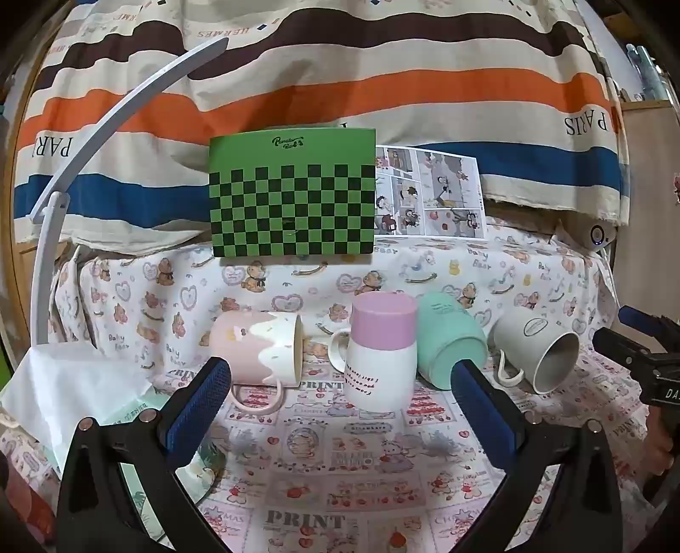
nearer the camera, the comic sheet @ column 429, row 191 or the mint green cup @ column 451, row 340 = mint green cup
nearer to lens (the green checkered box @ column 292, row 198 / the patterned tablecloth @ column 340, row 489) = patterned tablecloth
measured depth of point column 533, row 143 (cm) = 29.8
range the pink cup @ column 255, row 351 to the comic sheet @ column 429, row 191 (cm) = 34.5
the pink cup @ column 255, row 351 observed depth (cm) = 23.8
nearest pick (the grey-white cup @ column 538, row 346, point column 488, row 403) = point column 488, row 403
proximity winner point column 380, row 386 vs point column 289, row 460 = point column 289, row 460
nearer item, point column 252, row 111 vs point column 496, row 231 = point column 252, row 111
